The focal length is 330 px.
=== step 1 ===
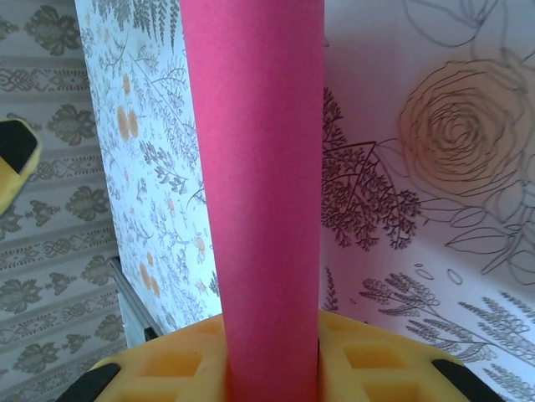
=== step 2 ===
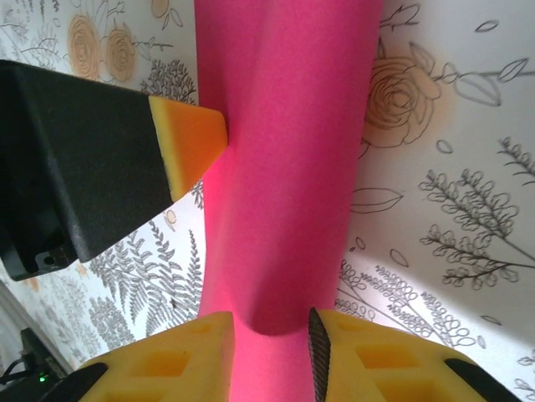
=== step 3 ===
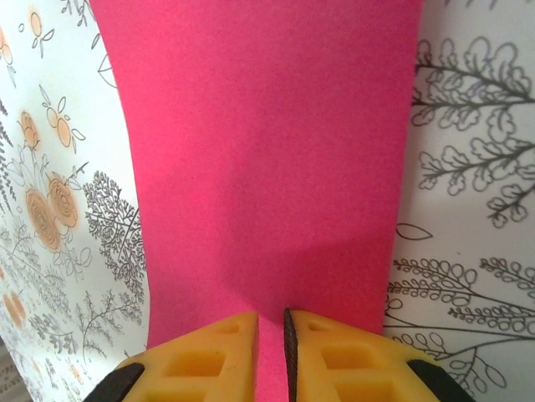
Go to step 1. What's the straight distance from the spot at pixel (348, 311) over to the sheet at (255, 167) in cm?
11.7 centimeters.
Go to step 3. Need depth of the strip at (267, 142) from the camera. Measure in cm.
7.8 centimeters.
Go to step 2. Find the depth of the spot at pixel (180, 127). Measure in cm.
10.8 centimeters.
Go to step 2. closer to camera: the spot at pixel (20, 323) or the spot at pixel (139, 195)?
The spot at pixel (139, 195).
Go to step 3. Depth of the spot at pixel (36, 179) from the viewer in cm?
18.0 centimeters.
